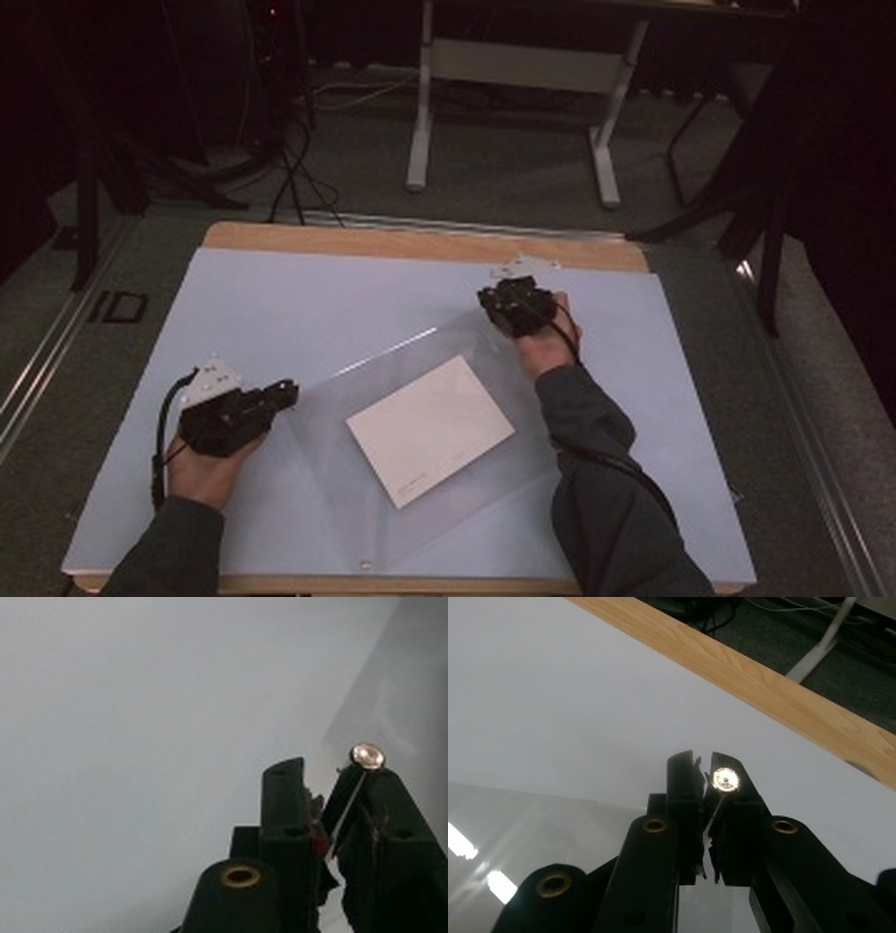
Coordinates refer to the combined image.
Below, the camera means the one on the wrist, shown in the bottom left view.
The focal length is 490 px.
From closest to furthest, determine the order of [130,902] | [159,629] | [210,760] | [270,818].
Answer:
[270,818] < [130,902] < [210,760] < [159,629]

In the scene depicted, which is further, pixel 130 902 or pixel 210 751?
pixel 210 751

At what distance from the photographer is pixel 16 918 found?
0.523ft

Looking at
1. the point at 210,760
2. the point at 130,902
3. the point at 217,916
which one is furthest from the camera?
the point at 210,760

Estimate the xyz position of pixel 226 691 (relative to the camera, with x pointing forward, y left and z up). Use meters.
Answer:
(0.257, -0.002, 0.038)

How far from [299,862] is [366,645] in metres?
0.259

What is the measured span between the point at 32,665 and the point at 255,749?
0.408ft

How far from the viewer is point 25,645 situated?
0.897ft

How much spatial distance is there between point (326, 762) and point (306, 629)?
12.8cm

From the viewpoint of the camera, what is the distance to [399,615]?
344 millimetres

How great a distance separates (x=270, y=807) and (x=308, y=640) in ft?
0.772

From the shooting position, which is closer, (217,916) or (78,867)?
(217,916)

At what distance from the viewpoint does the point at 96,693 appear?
0.808ft

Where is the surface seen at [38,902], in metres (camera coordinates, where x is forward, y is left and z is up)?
(0.163, 0.060, -0.045)

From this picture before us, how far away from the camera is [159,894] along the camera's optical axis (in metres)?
0.168

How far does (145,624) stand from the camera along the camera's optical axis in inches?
11.78

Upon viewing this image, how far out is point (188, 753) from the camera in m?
0.220

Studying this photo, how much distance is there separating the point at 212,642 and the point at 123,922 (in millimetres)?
182

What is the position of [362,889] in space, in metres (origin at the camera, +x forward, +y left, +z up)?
(0.082, -0.024, -0.022)

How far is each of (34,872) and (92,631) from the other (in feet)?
0.534

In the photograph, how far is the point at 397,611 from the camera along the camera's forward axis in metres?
0.348

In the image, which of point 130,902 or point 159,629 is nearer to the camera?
point 130,902

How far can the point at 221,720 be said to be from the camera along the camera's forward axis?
23.9cm
